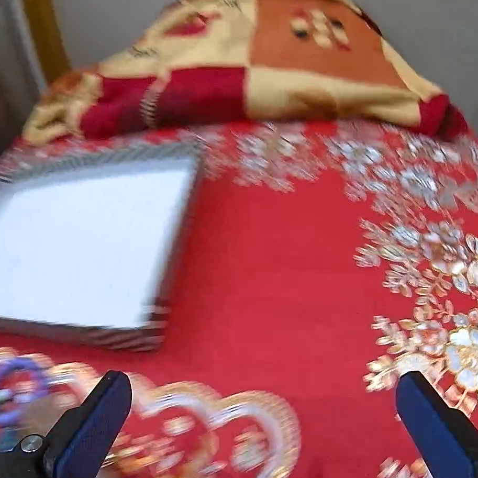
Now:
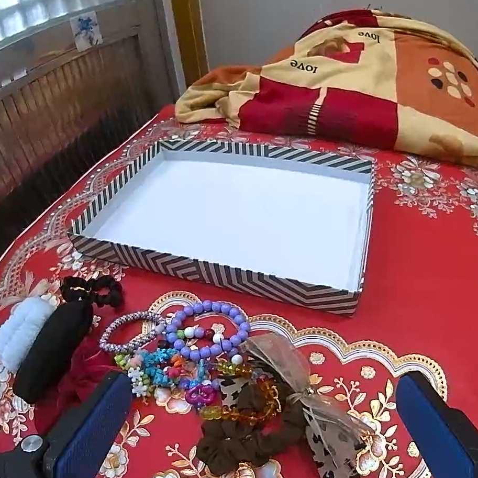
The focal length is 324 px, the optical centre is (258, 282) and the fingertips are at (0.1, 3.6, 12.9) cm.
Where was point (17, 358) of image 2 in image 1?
out of view
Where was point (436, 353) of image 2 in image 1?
[280, 384]
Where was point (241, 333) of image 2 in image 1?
[40, 391]
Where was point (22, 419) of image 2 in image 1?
out of view
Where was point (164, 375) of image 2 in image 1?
out of view
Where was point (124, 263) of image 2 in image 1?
out of view
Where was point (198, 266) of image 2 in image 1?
[3, 323]
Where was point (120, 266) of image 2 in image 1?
out of view
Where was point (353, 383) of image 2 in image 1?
[163, 441]
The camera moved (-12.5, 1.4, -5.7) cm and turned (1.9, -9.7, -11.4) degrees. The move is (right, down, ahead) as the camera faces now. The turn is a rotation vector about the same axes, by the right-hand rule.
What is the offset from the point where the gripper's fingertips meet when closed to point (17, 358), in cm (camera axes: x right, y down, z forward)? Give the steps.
Same point in image 1: out of view, so can't triangulate
Estimated depth ≈ 23.7 cm
Right of the camera ≈ -22.8 cm
Down from the camera ≈ 7.2 cm
Offset = (right, down, depth) - fingertips = (-22.8, 7.2, 23.7) - (0.1, 3.6, 12.9) = (-22.9, 3.6, 10.8) cm
Between the fingers? no
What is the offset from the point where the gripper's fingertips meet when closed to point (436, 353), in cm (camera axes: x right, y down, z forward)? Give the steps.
Same point in image 1: (280, 384)
Lens distortion: too large to triangulate
Estimated depth ≈ 25.0 cm
Right of the camera ≈ 15.7 cm
Down from the camera ≈ 6.2 cm
Offset = (right, down, depth) - fingertips = (15.7, 6.2, 25.0) - (0.1, 3.6, 12.9) = (15.6, 2.6, 12.1) cm
Between the fingers? no
